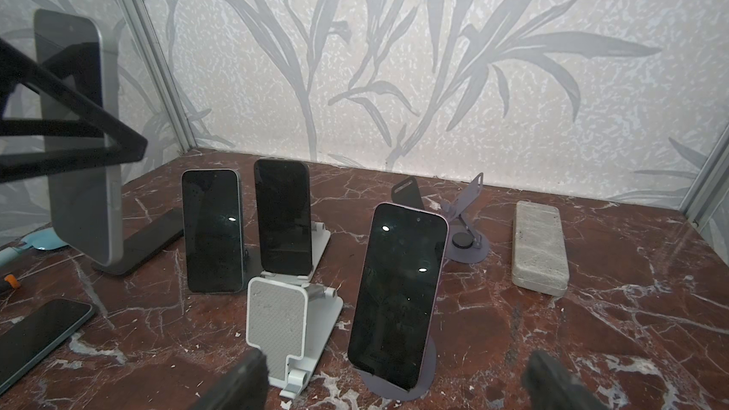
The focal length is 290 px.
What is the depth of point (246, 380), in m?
0.082
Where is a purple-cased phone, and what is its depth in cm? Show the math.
Location: (397, 295)
Endpoints: (359, 288), (434, 303)
Size in the image = sqrt((434 - 359)^2 + (303 - 288)^2) = 76 px
True size ≈ 7.0 cm
Depth = focal length * true size / size in the image = 290 * 7.0 / 76 = 26.7 cm
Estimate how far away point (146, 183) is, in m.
0.631
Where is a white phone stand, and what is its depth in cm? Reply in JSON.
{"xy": [282, 326], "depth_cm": 27.7}
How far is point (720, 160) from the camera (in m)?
0.487
